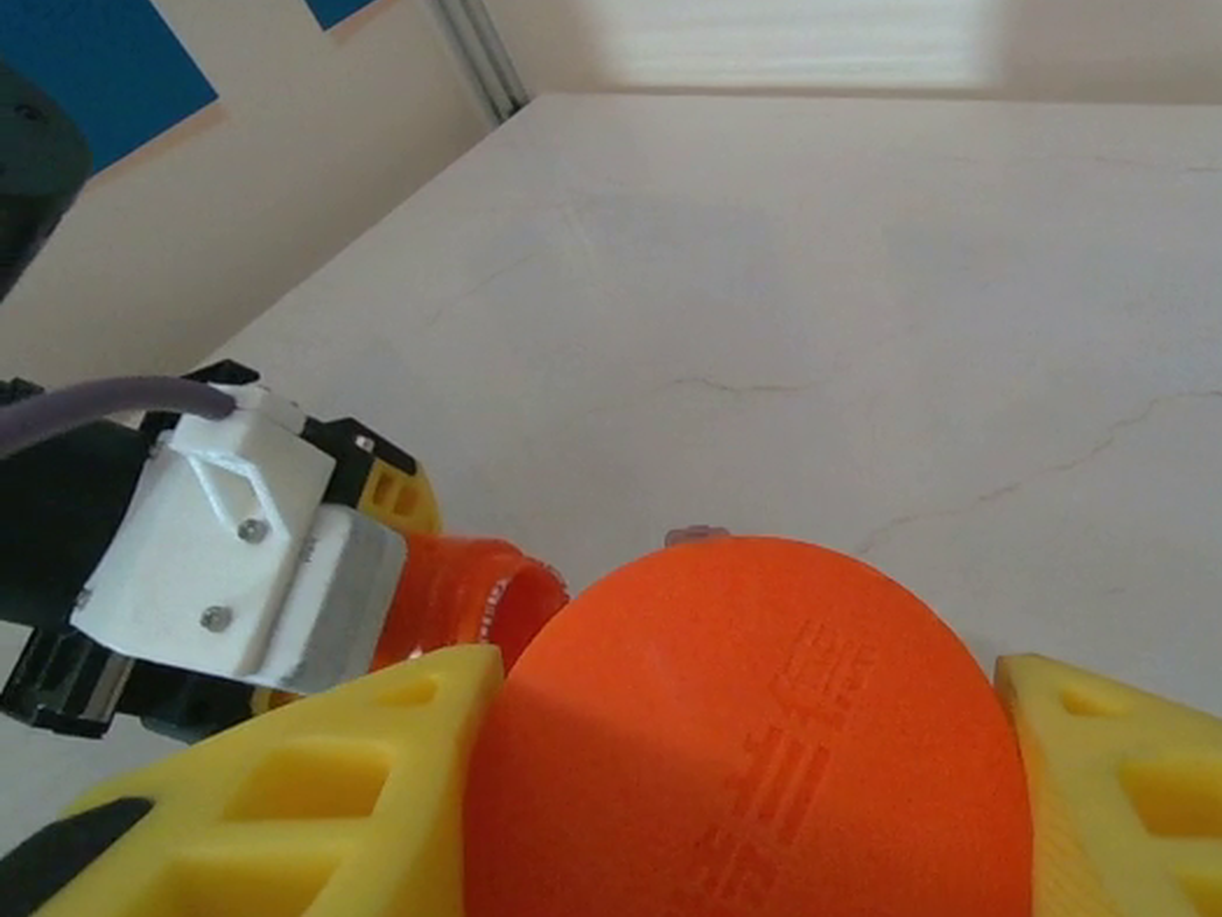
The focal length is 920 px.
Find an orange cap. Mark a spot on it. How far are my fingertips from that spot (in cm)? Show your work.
Where the fingertips would meet: at (754, 703), depth ≈ 9.4 cm
Orange cap: at (749, 738), depth ≈ 7.9 cm
Forward = object depth − fingertip depth = 7.9 − 9.4 = -1.5 cm
Right of the fingertips ≈ -0.1 cm
Down from the fingertips ≈ -0.2 cm
Distance = √(forward² + right² + down²) = √((-1.5)² + (-0.1)² + (-0.2)²) = 1.5 cm
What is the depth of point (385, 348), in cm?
60.8
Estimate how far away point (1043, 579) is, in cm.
33.9
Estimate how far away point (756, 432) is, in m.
0.442
